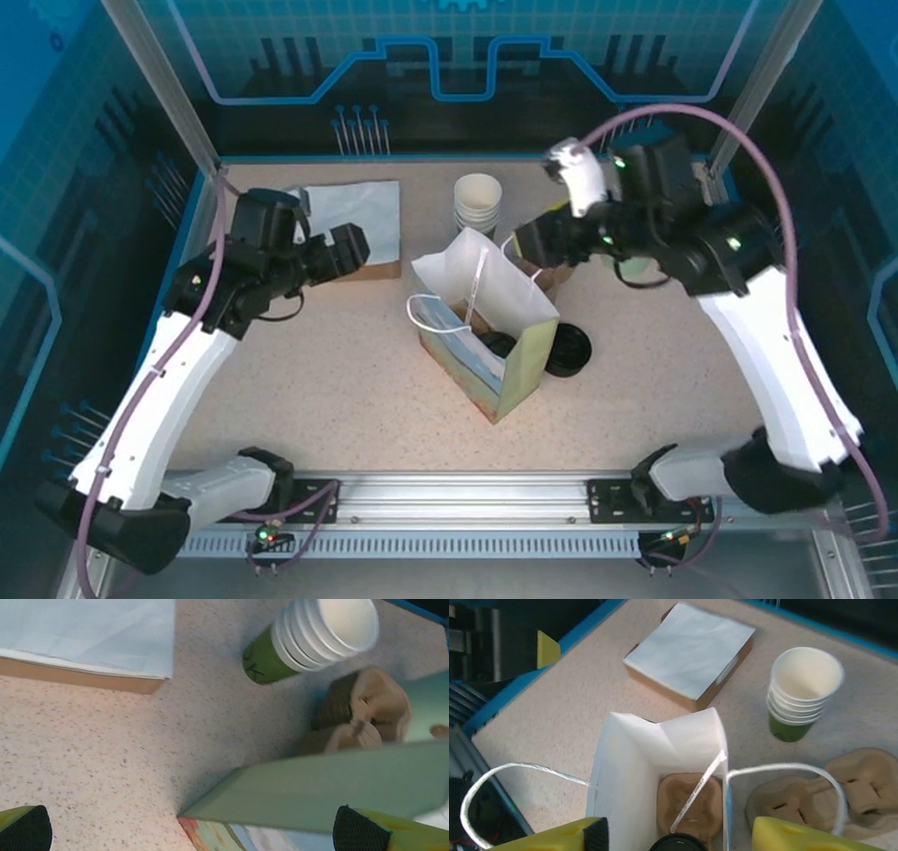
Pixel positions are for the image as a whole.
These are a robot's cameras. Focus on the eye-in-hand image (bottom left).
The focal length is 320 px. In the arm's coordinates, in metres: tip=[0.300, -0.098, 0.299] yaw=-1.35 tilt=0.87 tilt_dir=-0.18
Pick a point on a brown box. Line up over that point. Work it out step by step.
Brown box: pixel (49, 668)
Where the gripper would land: (83, 811)
Gap right in the image ≈ -0.052 m
Gap up in the image ≈ 0.139 m
Image right, in the arm's axes = (cos(yaw), sin(yaw)) = (cos(-1.35), sin(-1.35)) = (0.219, -0.976)
Image up, in the arm's axes = (-sin(yaw), cos(yaw)) = (0.976, 0.219)
Move = gap right · image right + gap up · image up = -0.052 · (0.219, -0.976) + 0.139 · (0.976, 0.219) = (0.124, 0.081) m
Goal = tip + move = (0.300, -0.098) + (0.124, 0.081) = (0.424, -0.017) m
Distance to move = √(0.124² + 0.081²) = 0.148 m
Lined up to begin with (within 0.02 m)? 0.148 ≥ 0.02, so no
